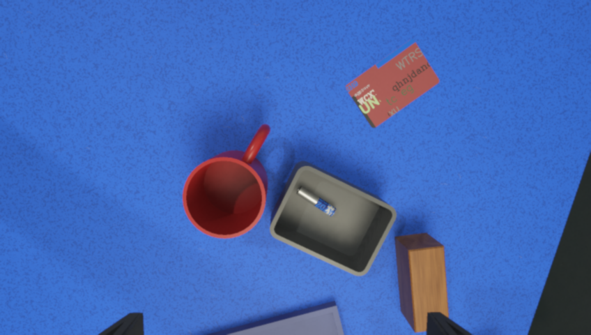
1. How far should the fingers shift up or down, in the wrist frame, to be in line with the card at 392,84?
[1] up by 103 mm
[2] down by 103 mm
[1] up by 103 mm
2. gap between jaw tips and the block at 421,278?
[1] 175 mm
[2] 291 mm
[2] 291 mm
3. Does the TCP fall short of the tray at 338,232 after 200 mm along its heading?
[1] No
[2] Yes
[2] Yes
4. How far does the hand need to go straight ahead to be even with the battery at 316,201?
[1] 2689 mm
[2] 589 mm
[3] 276 mm
[4] 1258 mm
[3] 276 mm
5. How much further along its pointing direction must the tool tip go to reach the level of the card at 392,84?
[1] 587 mm
[2] 1179 mm
[3] 292 mm
[3] 292 mm
6. How far laterally do the gripper fingers have to travel to be aligned with the tray at 338,232?
[1] left by 55 mm
[2] right by 55 mm
[2] right by 55 mm
7. Alignment to the point at 280,98, two components please: lateral and vertical.
[1] left by 7 mm, then up by 87 mm
[2] left by 7 mm, then down by 87 mm
[1] left by 7 mm, then up by 87 mm
